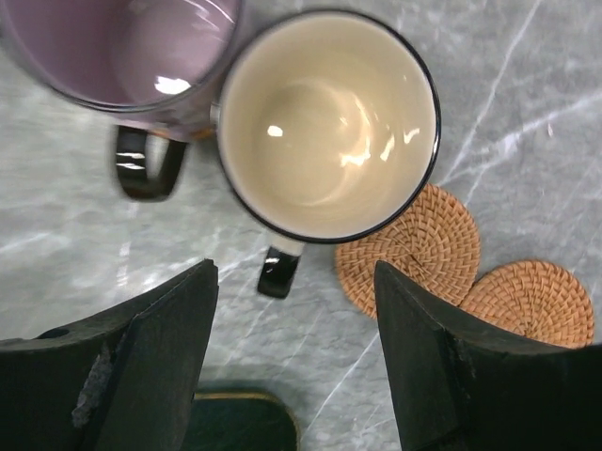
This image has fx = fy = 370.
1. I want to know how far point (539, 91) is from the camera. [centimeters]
I'd estimate 24.5 cm.
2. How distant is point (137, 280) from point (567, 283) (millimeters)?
Estimated: 293 mm.
